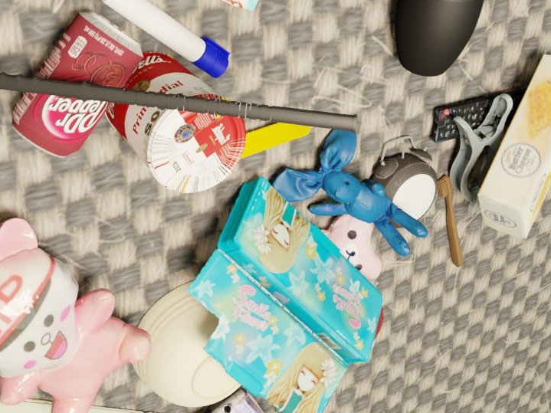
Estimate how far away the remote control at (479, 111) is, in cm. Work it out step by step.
Opposite edges: (431, 126), (519, 104)
True span across the view ≈ 11.3 cm
Span in the image = √((519 - 431)² + (126 - 104)²) = 91 px
Focal length ≈ 700 px
Distance from the camera = focal length · true span / span in the image = 700 · 11.3 / 91 = 86.9 cm
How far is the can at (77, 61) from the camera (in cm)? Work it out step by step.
Opposite edges: (115, 25), (33, 144)
True span across the view ≈ 12.0 cm
Span in the image = √((115 - 33)² + (144 - 25)²) = 145 px
Distance from the camera = focal length · true span / span in the image = 700 · 12.0 / 145 = 57.9 cm
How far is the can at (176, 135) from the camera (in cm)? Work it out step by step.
Opposite edges: (129, 77), (229, 175)
True span across the view ≈ 12.1 cm
Span in the image = √((229 - 129)² + (175 - 77)²) = 140 px
Distance from the camera = focal length · true span / span in the image = 700 · 12.1 / 140 = 60.5 cm
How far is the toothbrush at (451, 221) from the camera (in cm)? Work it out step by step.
Opposite edges: (442, 175), (460, 267)
True span across the view ≈ 12.7 cm
Span in the image = √((460 - 442)² + (267 - 175)²) = 94 px
Distance from the camera = focal length · true span / span in the image = 700 · 12.7 / 94 = 94.6 cm
